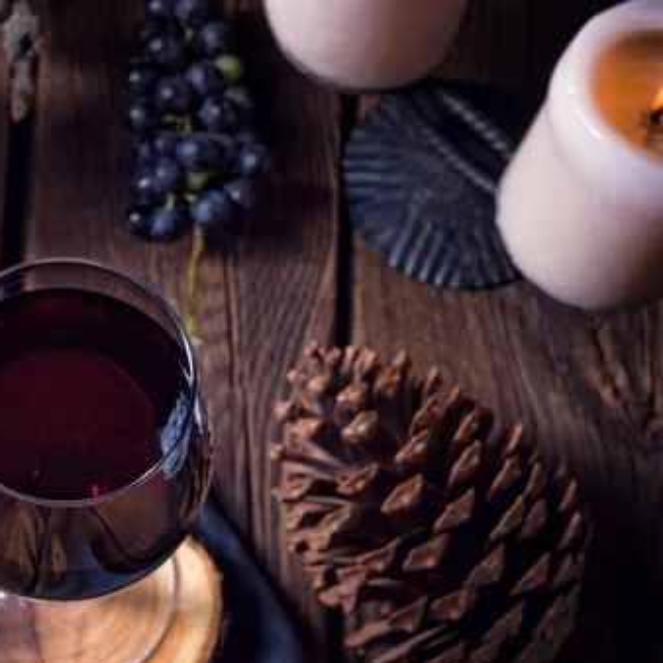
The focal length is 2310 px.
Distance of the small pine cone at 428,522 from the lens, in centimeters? It's about 74.8 centimeters away.
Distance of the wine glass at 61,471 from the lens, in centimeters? It's about 68.9 centimeters away.
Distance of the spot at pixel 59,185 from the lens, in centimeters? It's about 84.7 centimeters away.
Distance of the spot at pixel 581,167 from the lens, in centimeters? It's about 73.8 centimeters away.
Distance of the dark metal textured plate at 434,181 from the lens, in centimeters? It's about 83.8 centimeters away.
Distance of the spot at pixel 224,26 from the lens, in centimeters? It's about 82.6 centimeters away.
